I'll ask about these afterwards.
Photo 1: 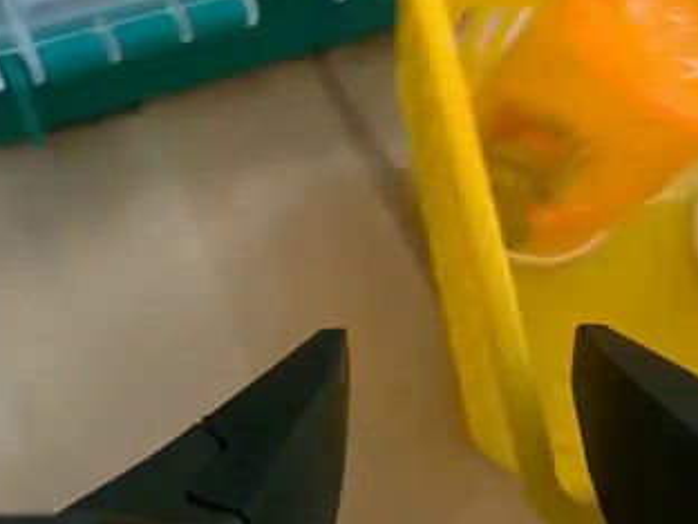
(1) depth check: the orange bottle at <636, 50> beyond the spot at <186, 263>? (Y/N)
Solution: N
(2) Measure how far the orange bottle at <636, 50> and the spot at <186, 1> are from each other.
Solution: 89 mm
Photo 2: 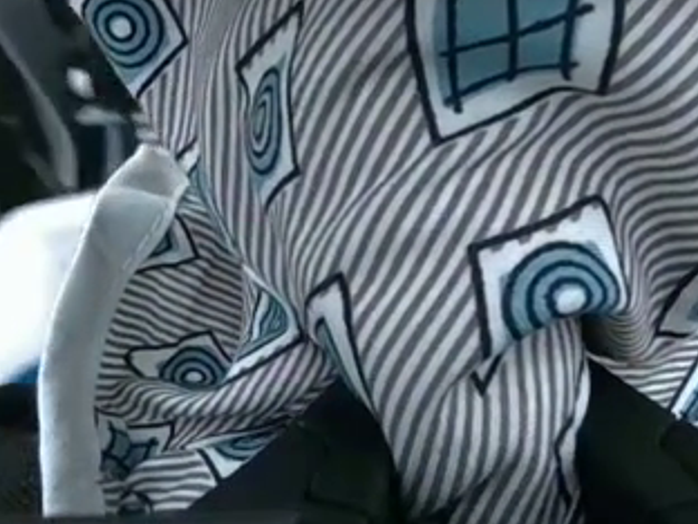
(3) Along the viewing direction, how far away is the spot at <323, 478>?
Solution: 65 mm
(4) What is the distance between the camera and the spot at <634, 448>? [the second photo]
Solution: 67 mm
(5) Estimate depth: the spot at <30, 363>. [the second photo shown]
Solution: 633 mm
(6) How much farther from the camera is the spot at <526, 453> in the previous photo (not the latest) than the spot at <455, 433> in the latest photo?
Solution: 27 mm
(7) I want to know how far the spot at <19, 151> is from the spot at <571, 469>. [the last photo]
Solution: 699 mm
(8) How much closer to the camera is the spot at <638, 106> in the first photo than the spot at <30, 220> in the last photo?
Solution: 555 mm
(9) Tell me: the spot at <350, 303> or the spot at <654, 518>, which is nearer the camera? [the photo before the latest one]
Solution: The spot at <654, 518>
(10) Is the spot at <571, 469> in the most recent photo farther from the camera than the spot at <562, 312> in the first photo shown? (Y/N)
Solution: N
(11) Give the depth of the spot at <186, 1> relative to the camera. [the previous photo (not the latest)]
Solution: 150 mm
